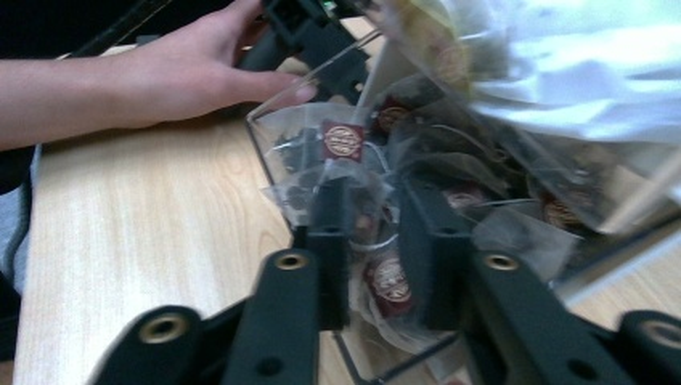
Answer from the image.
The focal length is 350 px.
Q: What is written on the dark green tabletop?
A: The tabletop is actually light wood-colored, not dark green, and no writing is visible on it.
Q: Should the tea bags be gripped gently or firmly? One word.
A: Gently
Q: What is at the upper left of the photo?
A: It is a person's bare hand and forearm.
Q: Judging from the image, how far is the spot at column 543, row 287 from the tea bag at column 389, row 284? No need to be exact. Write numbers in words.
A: Five centimetres.
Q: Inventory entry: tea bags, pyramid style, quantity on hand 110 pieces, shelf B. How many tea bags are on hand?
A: There are 110 pieces on hand.
